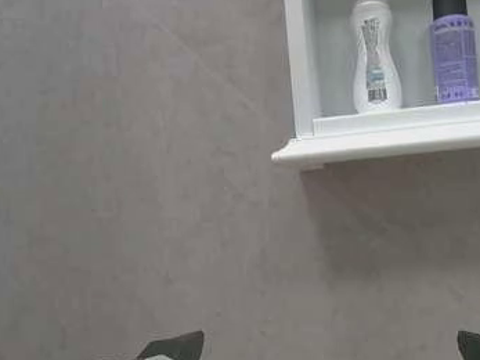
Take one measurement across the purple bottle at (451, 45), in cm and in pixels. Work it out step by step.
True size ≈ 4.2 cm
Edge pixels: (432, 47), (475, 44)
Size in pixels = √((475 - 432)² + (47 - 44)²) = 43 px
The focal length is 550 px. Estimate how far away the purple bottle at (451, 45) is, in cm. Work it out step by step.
Depth = focal length × true size / size in pixels = 550 × 4.2 / 43 = 53.7 cm
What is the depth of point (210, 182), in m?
0.66
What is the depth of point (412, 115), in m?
0.51
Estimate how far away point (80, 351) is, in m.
0.70
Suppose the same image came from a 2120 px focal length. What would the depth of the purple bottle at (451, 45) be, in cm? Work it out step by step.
Depth = focal length × true size / size in pixels = 2120 × 4.2 / 43 = 207.1 cm
